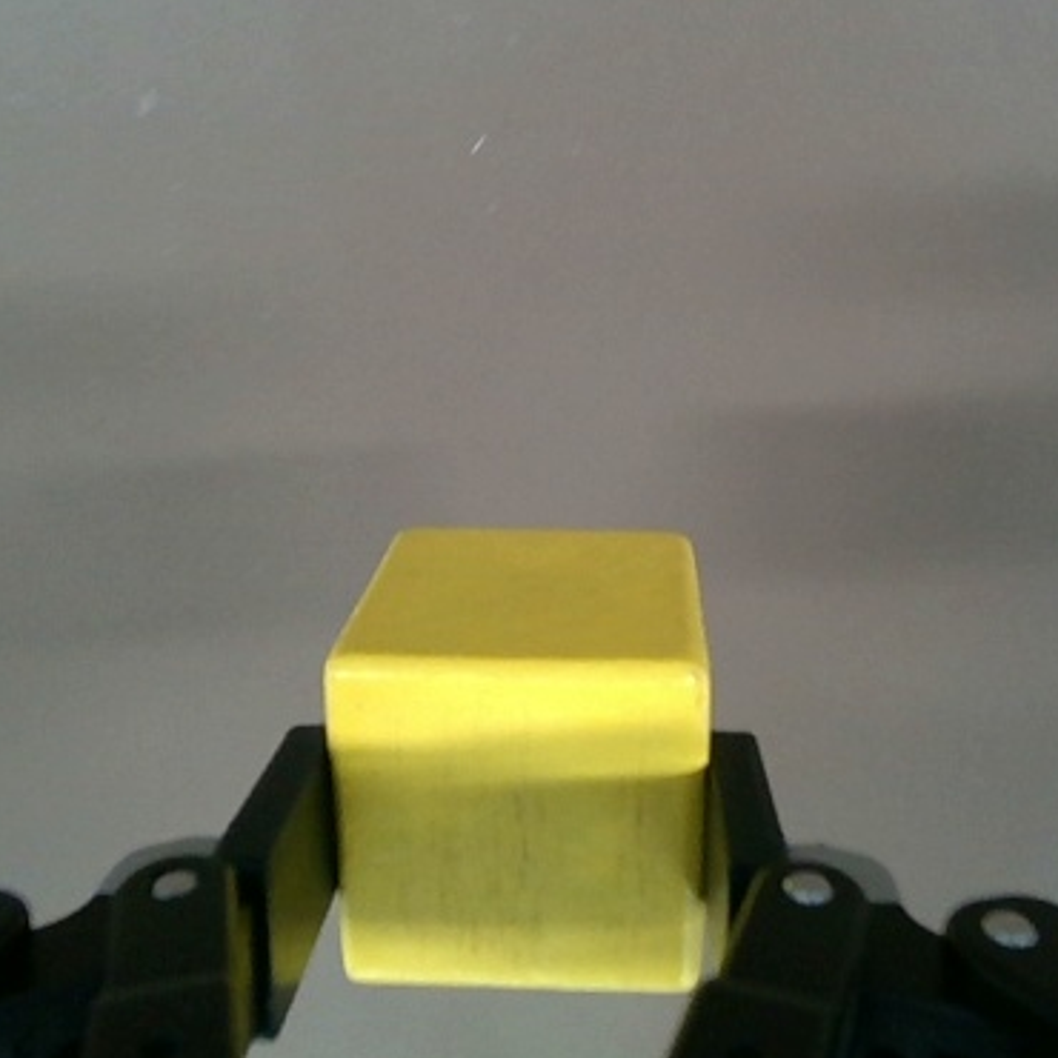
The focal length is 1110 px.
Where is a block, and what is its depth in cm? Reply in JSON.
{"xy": [516, 756], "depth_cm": 14.0}
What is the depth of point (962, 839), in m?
0.40
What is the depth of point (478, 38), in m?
0.32
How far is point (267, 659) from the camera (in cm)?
38.8
